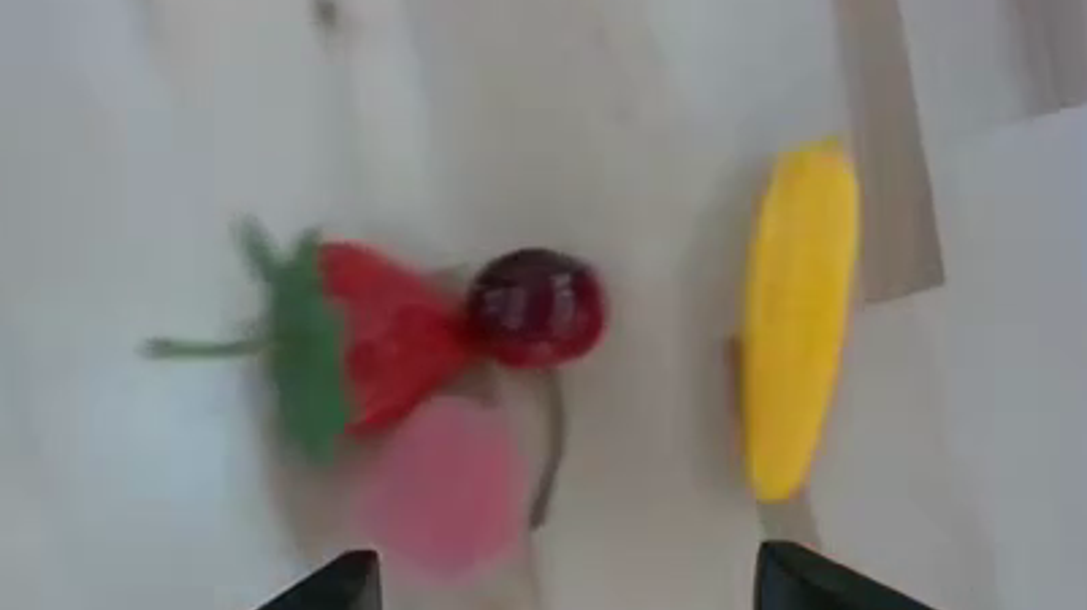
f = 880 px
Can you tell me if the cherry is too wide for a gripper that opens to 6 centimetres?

no

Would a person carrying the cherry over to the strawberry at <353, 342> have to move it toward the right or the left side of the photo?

left

